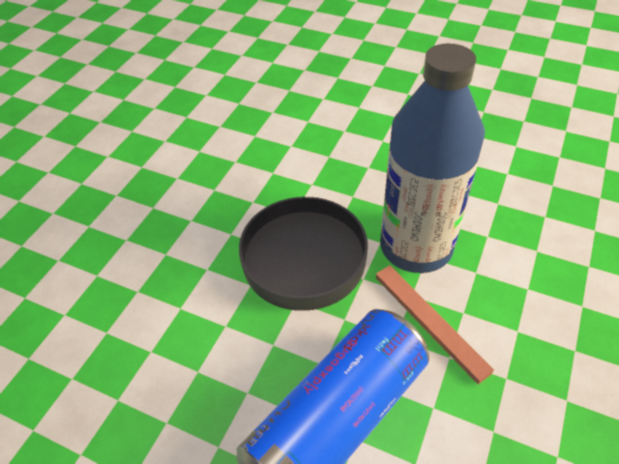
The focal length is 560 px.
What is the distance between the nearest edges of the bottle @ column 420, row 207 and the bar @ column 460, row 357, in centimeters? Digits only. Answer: 0.6
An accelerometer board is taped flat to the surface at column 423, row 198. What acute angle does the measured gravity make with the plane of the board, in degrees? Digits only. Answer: 0
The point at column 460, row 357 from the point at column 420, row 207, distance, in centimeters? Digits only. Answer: 11.0
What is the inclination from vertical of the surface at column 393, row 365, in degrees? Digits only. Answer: 54
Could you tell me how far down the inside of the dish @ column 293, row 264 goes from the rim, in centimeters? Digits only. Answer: 1.7
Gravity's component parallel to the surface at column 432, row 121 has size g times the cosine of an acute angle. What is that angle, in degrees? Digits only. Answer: 27
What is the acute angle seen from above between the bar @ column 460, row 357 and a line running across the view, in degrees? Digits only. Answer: 55
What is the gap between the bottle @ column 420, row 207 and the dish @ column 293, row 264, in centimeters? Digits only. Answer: 1.3
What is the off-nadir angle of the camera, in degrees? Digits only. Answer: 40
